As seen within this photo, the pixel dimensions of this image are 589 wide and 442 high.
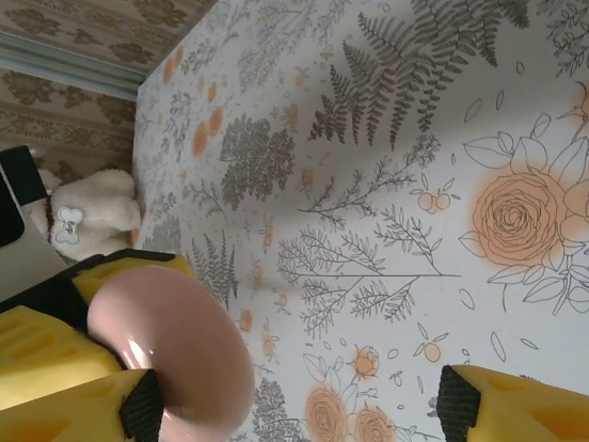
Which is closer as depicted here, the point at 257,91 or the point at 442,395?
the point at 442,395

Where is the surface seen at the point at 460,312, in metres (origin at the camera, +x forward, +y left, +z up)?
(0.198, -0.079, -0.044)

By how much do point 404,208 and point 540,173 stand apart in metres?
0.072

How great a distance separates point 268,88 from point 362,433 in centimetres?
27.5

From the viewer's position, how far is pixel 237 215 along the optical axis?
1.264 ft

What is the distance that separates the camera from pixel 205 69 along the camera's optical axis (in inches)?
18.86

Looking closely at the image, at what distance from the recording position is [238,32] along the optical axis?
418 millimetres

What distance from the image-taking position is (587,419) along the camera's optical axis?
0.223 ft

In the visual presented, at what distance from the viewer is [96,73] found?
718mm

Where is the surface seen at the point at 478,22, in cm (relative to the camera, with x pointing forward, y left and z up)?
(20.5, -9.1, 9.8)

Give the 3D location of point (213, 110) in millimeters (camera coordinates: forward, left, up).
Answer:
(449, 86, 118)

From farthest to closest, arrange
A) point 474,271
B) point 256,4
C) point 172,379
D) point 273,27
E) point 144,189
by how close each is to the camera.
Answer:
point 144,189 > point 256,4 > point 273,27 > point 474,271 > point 172,379

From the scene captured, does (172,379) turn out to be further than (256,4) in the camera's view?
No

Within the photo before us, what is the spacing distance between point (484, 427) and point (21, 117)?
78.3cm

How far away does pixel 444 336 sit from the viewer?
8.00 inches

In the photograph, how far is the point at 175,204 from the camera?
1.695ft

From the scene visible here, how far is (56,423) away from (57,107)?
75.7cm

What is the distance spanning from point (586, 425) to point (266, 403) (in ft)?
0.929

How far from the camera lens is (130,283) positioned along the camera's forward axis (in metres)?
0.096

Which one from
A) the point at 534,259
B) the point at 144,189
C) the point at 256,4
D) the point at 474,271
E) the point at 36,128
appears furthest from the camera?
the point at 36,128

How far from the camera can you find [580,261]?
159 millimetres

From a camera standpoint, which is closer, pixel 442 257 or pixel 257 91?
pixel 442 257

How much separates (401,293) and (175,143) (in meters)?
0.399
